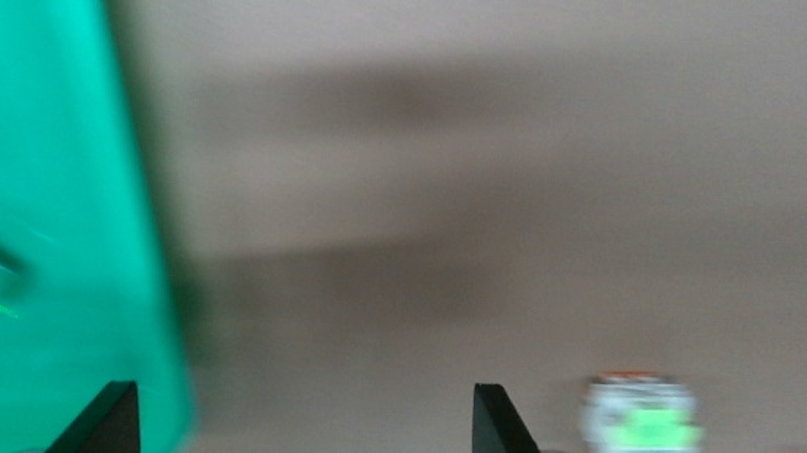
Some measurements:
Input: Where do I need to move, side to side and up and down, to be pointing at the tray at [2, 89] in m? Roughly is fine.
Output: Left 0.14 m; up 0.10 m.
Input: how far do the fingers have to go forward to get to the tray at [2, 89]
Report lengths in m. Roughly is fine.
Output: 0.10 m.
